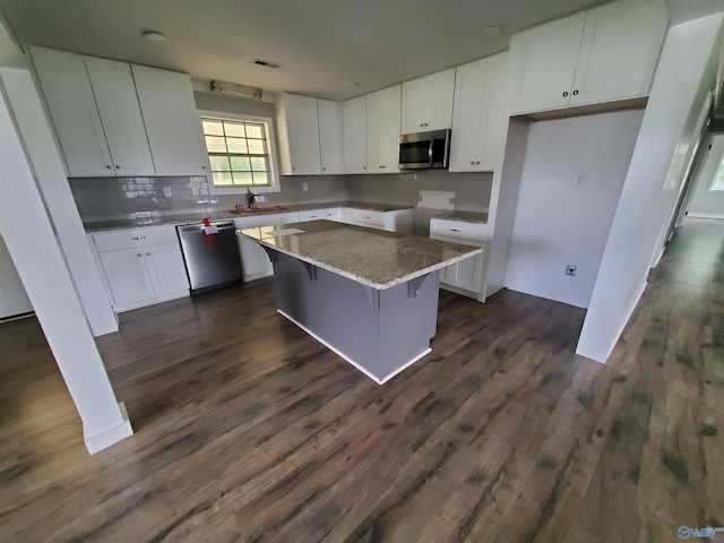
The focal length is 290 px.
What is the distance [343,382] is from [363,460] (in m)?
0.59

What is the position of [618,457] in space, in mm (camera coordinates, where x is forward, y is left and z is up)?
(1470, -1307, -949)

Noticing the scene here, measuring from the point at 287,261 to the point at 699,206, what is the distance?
11962 mm

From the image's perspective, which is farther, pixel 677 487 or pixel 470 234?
pixel 470 234

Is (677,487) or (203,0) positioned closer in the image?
(677,487)

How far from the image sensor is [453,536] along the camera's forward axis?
116 centimetres

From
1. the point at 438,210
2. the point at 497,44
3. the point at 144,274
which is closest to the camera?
the point at 497,44

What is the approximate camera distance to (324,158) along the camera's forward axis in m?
4.54

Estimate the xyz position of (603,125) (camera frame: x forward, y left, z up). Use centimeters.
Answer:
(260, -218, 132)

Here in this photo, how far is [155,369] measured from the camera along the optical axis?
220 centimetres

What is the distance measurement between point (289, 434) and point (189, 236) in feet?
8.66

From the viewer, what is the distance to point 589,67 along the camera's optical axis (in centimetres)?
215

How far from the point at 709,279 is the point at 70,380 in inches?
253

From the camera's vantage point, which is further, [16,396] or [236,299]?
[236,299]

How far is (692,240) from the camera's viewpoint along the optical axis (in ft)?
19.0

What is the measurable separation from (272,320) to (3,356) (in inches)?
82.7

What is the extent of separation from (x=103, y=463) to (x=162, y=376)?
2.22 ft

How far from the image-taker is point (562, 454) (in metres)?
1.49

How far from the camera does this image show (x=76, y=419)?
5.77ft

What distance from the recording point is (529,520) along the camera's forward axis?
3.96 feet

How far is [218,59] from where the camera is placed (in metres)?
2.85

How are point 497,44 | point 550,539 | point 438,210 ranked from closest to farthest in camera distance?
point 550,539
point 497,44
point 438,210

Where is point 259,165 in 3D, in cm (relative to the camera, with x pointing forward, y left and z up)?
(436, 155, 160)
